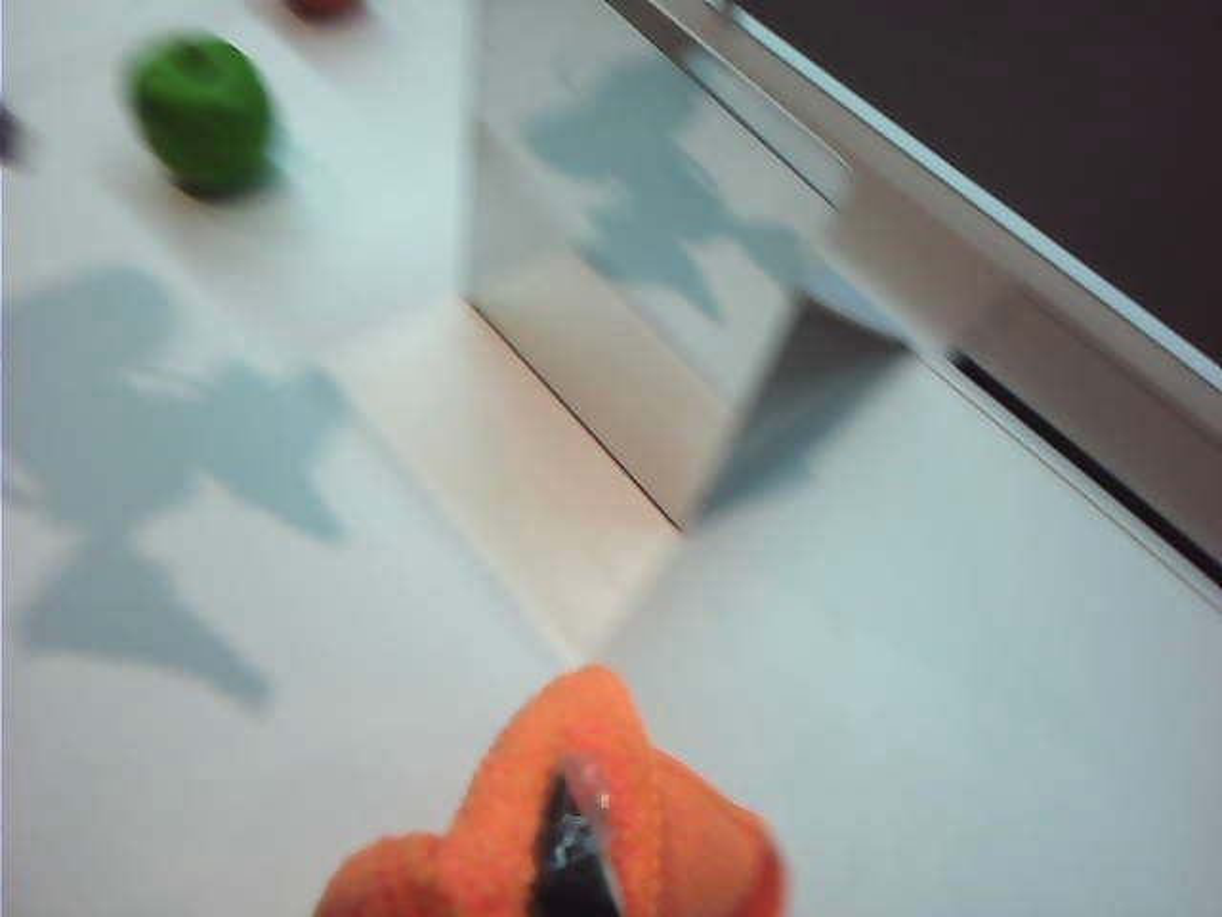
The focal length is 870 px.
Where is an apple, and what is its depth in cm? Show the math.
Position in the image: (203, 113)
Endpoints: (147, 146), (266, 86)
Size in pixels = √((266 − 147)² + (146 − 86)²) = 133 px
True size ≈ 7.7 cm
Depth = focal length × true size ÷ size in pixels = 870 × 7.7 ÷ 133 = 50.4 cm
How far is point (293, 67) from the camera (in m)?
0.61
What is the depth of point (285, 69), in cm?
60.9
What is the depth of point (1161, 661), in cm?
47.5
